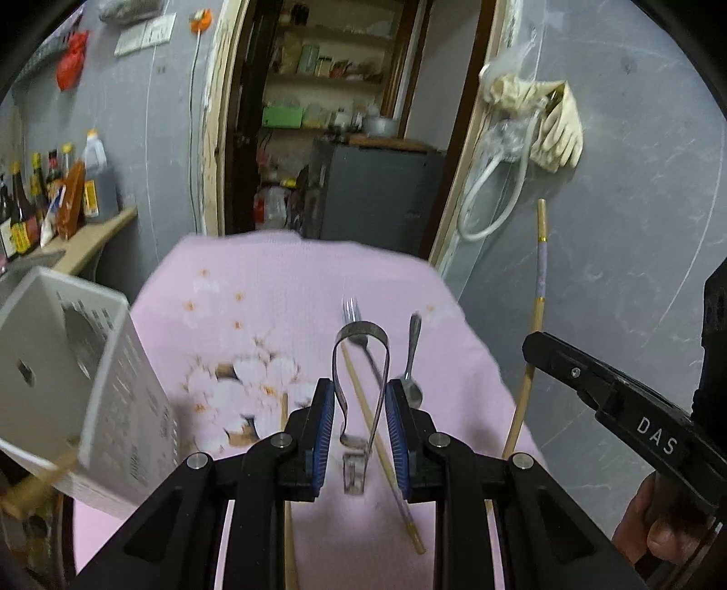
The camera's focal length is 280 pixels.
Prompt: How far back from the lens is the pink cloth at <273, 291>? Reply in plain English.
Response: Seen from the camera, the pink cloth at <273, 291> lies at a depth of 14.1 inches.

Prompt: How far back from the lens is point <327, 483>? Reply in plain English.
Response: Seen from the camera, point <327, 483> lies at a depth of 7.8 inches.

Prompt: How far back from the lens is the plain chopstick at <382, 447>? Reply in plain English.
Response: Seen from the camera, the plain chopstick at <382, 447> lies at a depth of 9.1 inches.

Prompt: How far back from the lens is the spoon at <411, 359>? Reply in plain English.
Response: Seen from the camera, the spoon at <411, 359> lies at a depth of 12.7 inches.

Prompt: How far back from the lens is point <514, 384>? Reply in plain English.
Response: Seen from the camera, point <514, 384> lies at a depth of 27.6 inches.

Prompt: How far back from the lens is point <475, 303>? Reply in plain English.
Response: Seen from the camera, point <475, 303> lies at a depth of 35.2 inches.

